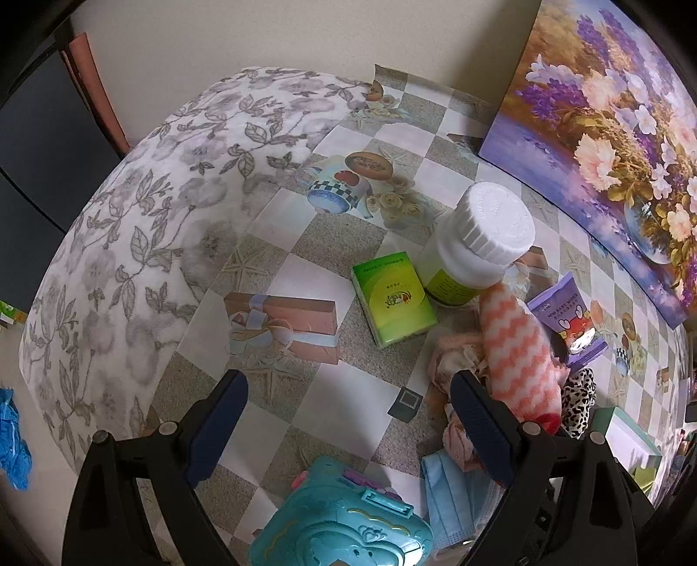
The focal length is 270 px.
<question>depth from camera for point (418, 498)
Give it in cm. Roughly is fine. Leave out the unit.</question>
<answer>16</answer>
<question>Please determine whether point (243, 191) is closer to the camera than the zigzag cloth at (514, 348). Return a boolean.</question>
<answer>False</answer>
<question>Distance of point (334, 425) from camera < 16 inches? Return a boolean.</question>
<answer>True</answer>
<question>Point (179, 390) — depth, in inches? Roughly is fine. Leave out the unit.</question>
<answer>7</answer>
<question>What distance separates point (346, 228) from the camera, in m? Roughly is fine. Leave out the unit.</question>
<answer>0.23</answer>
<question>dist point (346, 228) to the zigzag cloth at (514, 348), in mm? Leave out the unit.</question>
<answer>171</answer>
